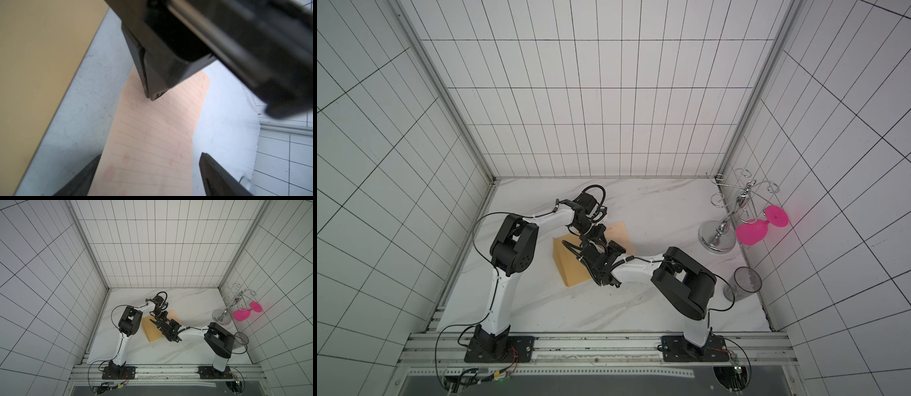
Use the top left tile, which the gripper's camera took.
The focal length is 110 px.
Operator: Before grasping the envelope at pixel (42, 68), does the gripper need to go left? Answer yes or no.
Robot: yes
